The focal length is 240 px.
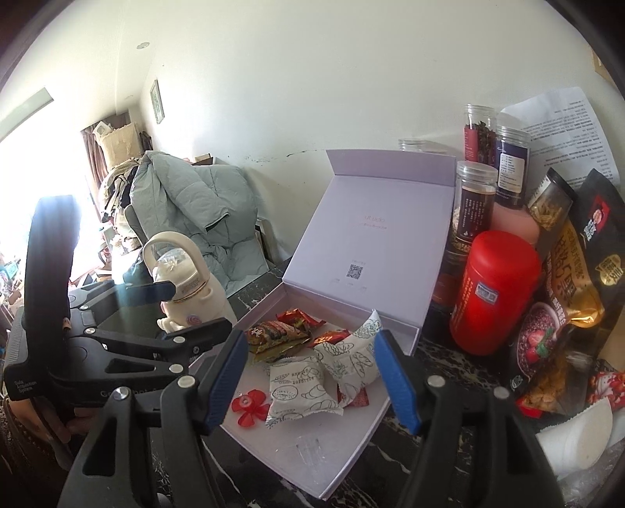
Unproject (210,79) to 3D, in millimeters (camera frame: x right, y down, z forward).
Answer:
(-446, -852, 751)

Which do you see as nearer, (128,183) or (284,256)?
(284,256)

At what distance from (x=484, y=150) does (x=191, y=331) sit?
1.436 feet

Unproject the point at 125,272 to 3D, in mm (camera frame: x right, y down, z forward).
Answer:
(-861, 8, 876)

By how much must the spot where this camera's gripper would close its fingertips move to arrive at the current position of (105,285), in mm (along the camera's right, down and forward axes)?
(-183, -23, 26)

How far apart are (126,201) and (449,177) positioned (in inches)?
94.50

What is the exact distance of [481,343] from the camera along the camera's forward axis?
25.3 cm

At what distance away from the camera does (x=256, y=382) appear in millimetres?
301

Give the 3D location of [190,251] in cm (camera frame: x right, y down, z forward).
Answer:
(-14.7, -2.4, 26.9)

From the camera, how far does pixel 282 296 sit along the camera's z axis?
0.393 m

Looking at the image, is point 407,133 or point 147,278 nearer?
point 407,133

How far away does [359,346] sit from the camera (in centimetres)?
25.0

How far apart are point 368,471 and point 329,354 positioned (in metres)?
0.147

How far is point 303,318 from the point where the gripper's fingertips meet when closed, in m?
0.220

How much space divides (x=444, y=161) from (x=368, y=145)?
0.247 meters

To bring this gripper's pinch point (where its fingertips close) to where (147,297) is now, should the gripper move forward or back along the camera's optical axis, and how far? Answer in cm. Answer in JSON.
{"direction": "forward", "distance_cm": 5.5}

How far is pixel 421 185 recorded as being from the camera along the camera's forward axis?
34.2cm

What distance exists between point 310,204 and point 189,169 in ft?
1.697

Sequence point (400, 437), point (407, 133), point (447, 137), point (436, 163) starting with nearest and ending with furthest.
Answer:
point (400, 437)
point (436, 163)
point (447, 137)
point (407, 133)

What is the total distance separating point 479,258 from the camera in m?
0.227

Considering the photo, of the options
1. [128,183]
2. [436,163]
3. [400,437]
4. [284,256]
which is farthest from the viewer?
[128,183]

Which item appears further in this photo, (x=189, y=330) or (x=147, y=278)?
(x=147, y=278)

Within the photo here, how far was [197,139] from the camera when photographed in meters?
1.125

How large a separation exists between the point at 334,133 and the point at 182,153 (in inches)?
56.38

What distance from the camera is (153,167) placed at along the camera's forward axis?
0.734 metres

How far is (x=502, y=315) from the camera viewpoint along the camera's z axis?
0.705ft

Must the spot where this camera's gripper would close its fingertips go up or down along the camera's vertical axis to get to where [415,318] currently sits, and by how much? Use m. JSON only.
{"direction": "down", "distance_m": 0.023}
